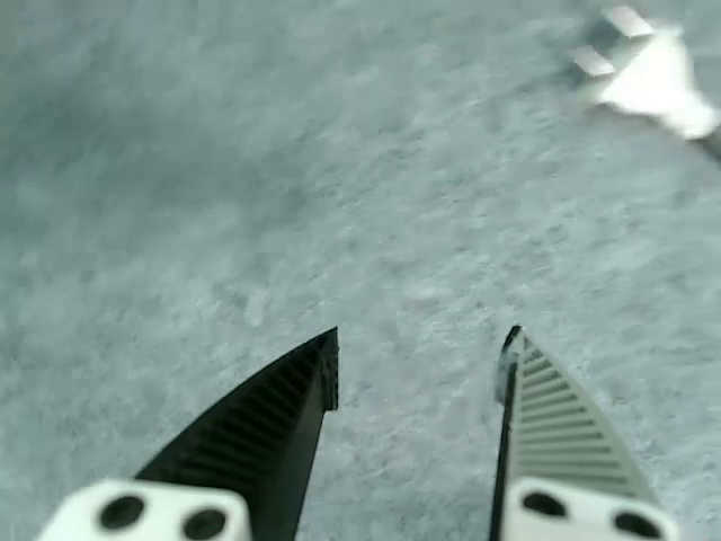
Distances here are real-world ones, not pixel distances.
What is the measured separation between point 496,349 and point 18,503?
0.23 meters

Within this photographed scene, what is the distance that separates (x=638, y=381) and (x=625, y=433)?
0.091 feet

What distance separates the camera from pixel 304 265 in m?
0.18

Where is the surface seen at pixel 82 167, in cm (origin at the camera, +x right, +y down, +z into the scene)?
(-9.0, -3.3, 16.6)

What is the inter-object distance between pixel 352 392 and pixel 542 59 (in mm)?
139

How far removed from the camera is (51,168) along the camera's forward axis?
0.17m

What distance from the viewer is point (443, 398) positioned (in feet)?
0.69

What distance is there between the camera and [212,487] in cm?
8.1

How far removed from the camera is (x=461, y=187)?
0.555 ft

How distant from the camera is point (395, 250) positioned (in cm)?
17.9

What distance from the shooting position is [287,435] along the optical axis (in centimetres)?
9.5

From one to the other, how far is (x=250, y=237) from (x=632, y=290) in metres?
0.14

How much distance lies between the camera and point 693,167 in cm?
16.6

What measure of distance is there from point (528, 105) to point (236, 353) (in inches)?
5.41

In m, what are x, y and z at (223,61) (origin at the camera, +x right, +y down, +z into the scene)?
(-0.040, -0.062, 0.151)

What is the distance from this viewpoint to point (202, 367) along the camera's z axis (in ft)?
0.67

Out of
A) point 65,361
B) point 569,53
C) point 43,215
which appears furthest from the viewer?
point 65,361

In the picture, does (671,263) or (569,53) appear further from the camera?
(671,263)

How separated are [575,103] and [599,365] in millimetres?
105

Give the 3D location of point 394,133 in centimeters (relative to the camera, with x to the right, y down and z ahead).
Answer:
(1.1, -4.3, 16.1)

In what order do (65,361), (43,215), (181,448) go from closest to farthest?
(181,448) < (43,215) < (65,361)

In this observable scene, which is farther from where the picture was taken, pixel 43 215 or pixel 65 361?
pixel 65 361

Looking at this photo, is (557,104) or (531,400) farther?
(557,104)
